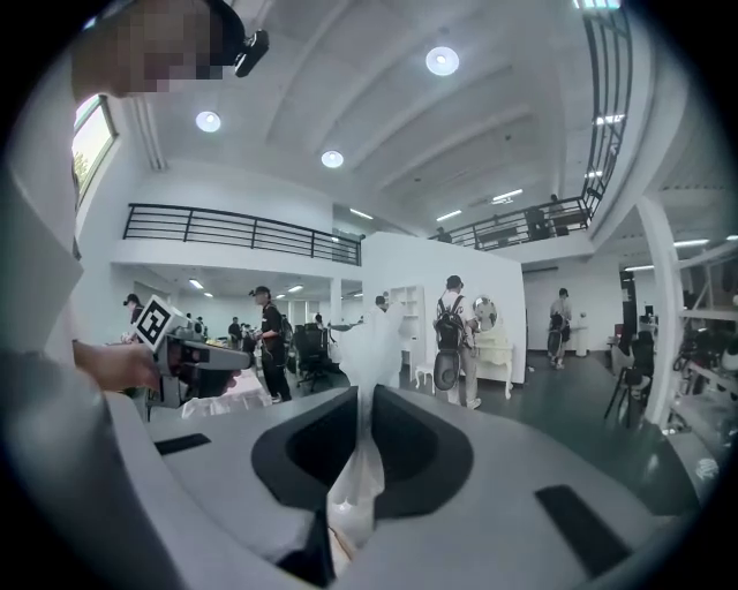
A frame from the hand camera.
The distance from the camera to the surface at [473, 392] is 1.94 m.
The distance of the surface at [220, 225] from the surface at [514, 347] is about 6.05 m.
The vector from the surface at [404, 378] to the surface at [254, 188] has a length of 5.55 m.
From the camera's viewpoint, the farther of the surface at [254, 188] and the surface at [388, 142] is the surface at [388, 142].
Out of the surface at [428, 333] and the surface at [514, 347], closest to the camera is the surface at [514, 347].
